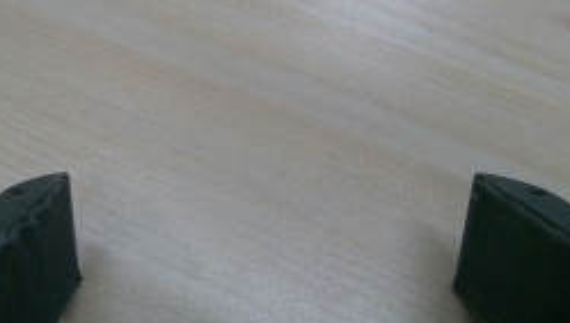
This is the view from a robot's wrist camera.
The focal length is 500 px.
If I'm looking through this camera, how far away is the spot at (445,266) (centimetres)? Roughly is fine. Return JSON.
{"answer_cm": 11}
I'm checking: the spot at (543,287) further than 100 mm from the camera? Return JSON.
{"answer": false}
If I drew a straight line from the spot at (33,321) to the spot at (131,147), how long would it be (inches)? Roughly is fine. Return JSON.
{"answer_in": 2}
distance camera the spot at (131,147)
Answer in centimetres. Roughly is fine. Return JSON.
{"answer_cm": 12}
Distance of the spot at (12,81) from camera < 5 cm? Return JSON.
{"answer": false}
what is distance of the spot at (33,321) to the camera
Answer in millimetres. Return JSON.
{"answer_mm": 69}
